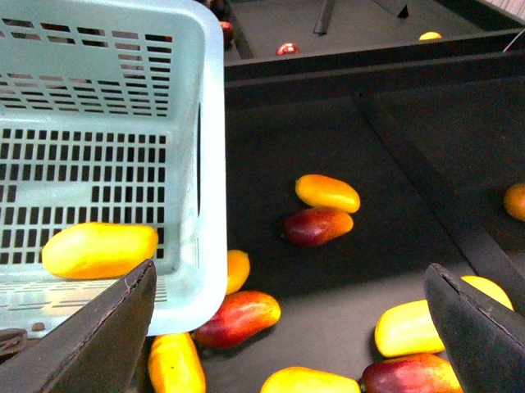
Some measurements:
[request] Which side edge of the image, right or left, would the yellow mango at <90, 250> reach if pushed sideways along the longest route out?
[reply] right
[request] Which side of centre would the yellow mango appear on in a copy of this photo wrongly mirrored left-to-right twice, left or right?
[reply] left
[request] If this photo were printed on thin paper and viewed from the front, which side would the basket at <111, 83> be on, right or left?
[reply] left
